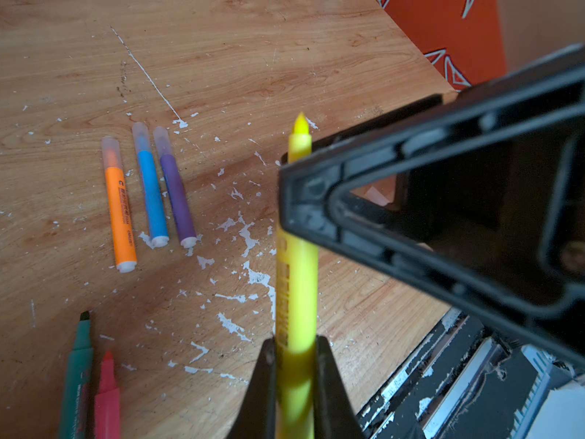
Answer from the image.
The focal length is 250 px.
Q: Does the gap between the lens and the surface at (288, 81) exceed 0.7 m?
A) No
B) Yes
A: A) No
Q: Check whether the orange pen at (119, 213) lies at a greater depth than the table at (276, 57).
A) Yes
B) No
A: B) No
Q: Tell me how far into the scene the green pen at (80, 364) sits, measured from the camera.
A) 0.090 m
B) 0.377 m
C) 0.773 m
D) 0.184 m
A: D) 0.184 m
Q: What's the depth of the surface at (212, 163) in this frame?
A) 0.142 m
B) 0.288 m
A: B) 0.288 m
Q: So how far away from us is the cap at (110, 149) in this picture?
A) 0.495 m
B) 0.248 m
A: B) 0.248 m
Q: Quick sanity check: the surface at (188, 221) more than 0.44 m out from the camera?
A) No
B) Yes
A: A) No
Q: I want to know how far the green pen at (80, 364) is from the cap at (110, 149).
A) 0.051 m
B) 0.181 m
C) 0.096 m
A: B) 0.181 m
